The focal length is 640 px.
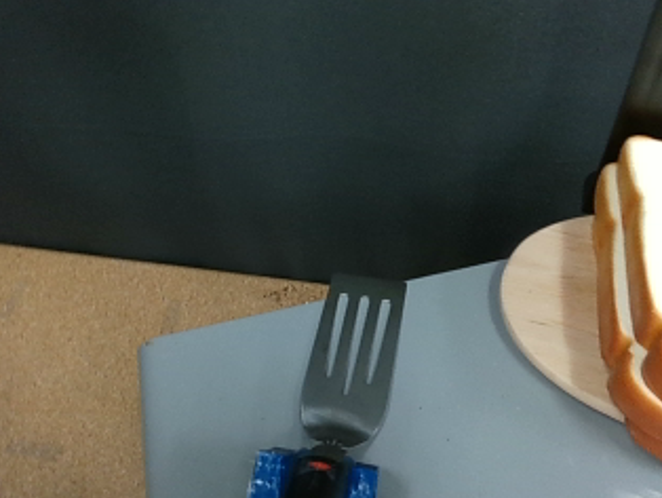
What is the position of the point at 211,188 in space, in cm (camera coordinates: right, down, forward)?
(-10.1, -5.1, 55.0)

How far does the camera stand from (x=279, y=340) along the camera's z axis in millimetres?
337

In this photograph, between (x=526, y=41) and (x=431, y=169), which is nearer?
(x=526, y=41)

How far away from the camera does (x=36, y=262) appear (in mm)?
672

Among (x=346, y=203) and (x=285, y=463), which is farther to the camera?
(x=346, y=203)

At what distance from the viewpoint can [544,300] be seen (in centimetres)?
32.2

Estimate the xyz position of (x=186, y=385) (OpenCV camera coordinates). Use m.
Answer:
(-0.073, 0.069, 0.328)

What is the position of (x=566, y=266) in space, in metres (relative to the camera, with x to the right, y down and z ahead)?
(0.121, 0.009, 0.332)

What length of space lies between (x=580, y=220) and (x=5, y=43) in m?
0.395

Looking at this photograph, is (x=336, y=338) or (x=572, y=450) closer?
(x=572, y=450)

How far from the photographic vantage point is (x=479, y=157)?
464 millimetres

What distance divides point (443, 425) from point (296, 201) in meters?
0.282

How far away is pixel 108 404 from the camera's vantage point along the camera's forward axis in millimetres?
584

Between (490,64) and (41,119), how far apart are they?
345mm

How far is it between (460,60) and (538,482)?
24.7 cm

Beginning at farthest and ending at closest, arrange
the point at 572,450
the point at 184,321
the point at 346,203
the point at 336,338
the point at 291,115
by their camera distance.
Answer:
the point at 184,321
the point at 346,203
the point at 291,115
the point at 336,338
the point at 572,450

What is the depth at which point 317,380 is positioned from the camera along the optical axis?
1.048ft

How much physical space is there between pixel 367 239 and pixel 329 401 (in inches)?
10.95

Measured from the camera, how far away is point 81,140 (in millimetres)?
526

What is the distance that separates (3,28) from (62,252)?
0.945 ft

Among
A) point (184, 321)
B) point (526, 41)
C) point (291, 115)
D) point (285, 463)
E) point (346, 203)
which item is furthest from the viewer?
point (184, 321)

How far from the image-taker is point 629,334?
0.871 ft

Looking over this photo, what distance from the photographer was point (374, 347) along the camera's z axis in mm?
331
